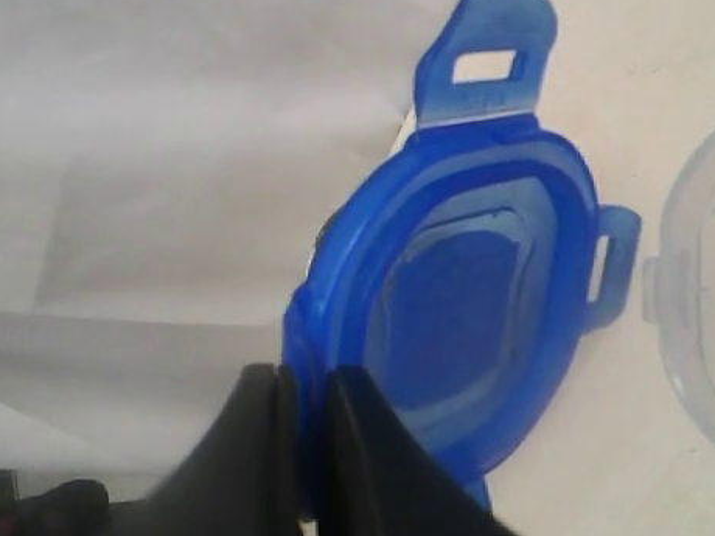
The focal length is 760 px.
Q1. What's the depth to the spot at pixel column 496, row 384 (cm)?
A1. Roughly 18.2 cm.

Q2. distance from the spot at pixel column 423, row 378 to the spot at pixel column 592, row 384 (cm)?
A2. Looks like 25.3 cm.

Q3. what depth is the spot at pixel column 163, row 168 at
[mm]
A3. Maybe 482 mm.

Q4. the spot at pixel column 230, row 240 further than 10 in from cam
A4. Yes

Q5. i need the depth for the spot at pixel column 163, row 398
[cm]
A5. Close to 60.5 cm.

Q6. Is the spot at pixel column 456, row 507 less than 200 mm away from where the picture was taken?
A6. Yes

